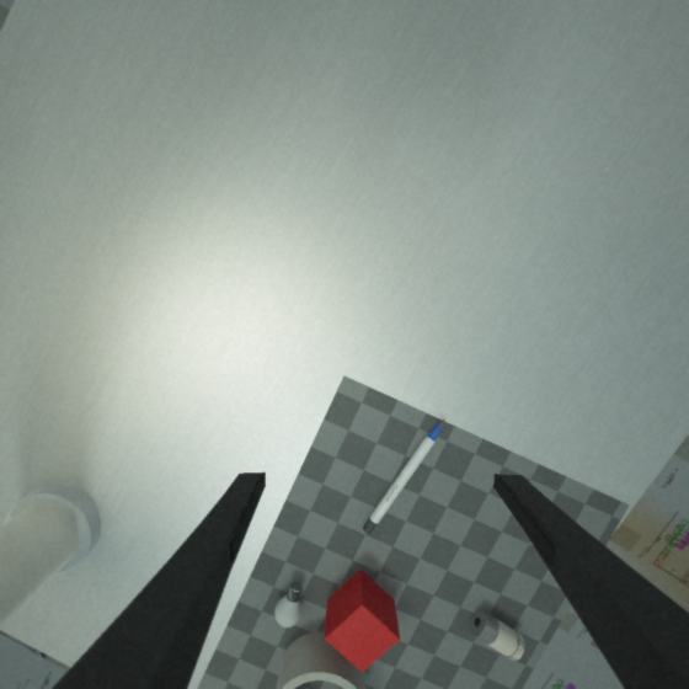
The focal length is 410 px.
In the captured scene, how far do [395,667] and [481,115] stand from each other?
1.904 ft

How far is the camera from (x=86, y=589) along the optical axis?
0.444 m

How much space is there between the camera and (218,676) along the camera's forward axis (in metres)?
0.454

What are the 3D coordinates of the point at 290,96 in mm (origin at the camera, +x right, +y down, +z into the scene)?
(-50, -231, 378)

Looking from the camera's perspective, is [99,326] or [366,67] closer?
[366,67]

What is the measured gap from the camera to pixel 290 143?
384 mm

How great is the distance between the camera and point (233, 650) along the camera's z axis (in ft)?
1.477

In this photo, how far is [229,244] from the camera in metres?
0.396

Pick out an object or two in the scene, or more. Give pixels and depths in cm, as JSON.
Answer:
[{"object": "block", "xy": [361, 620], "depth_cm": 38.7}, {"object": "battery", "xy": [497, 635], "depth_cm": 41.7}, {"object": "pen", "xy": [401, 480], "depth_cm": 41.3}, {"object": "bulb", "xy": [289, 607], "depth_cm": 41.8}]

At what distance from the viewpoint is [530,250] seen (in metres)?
0.393

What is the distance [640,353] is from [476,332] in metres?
0.164

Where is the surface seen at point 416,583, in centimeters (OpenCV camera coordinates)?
(7.7, 25.8, 43.8)

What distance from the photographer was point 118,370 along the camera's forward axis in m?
0.413

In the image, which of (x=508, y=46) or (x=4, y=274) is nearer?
(x=508, y=46)

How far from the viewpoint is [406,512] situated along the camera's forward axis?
42.8 centimetres

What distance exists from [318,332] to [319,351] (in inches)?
0.73

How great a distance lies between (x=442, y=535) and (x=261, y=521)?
0.631 ft
